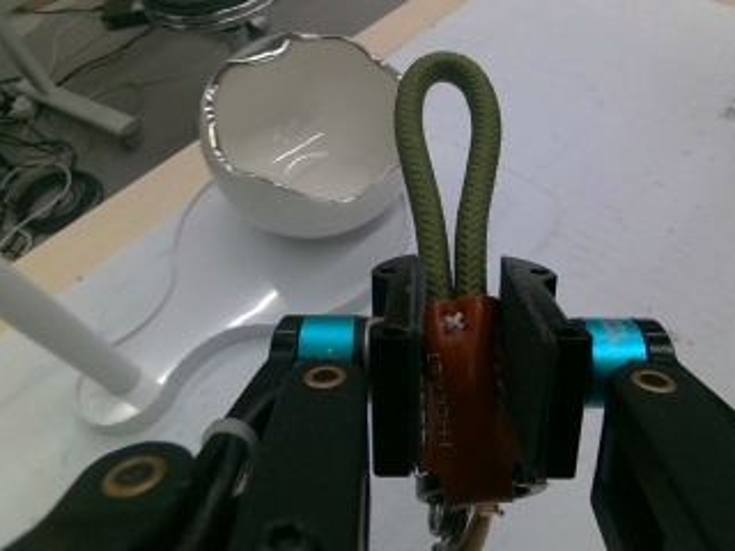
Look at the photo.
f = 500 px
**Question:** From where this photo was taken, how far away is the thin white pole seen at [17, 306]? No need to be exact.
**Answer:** 236 millimeters

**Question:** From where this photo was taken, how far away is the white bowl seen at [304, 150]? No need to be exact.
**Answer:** 362 millimeters

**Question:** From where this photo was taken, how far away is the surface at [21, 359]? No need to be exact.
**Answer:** 345 millimeters

